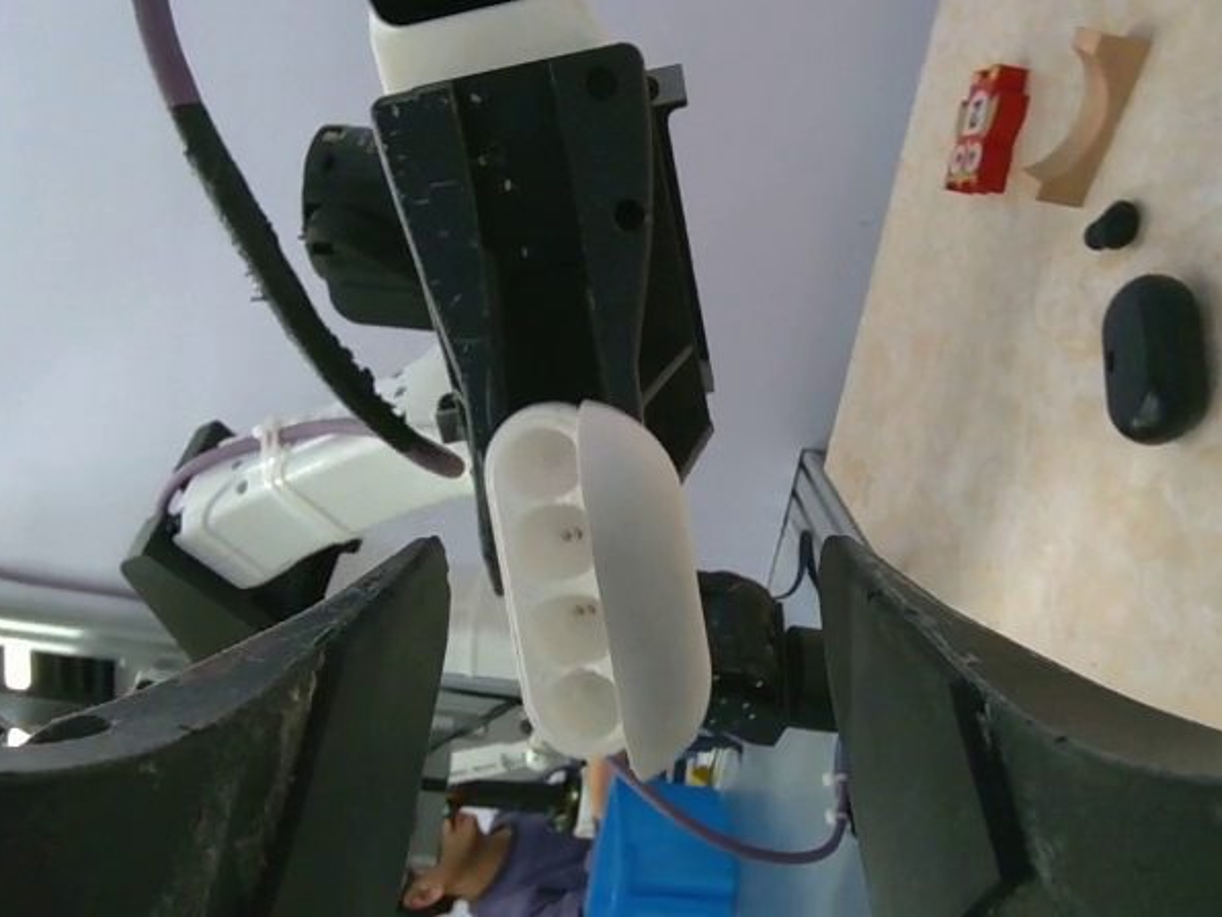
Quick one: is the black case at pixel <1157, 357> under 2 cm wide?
Nope

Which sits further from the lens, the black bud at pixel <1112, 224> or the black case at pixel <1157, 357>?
The black bud

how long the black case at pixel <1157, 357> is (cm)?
Roughly 6.4 cm

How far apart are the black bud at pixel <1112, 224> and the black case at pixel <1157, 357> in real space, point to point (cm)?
Roughly 8.5 cm

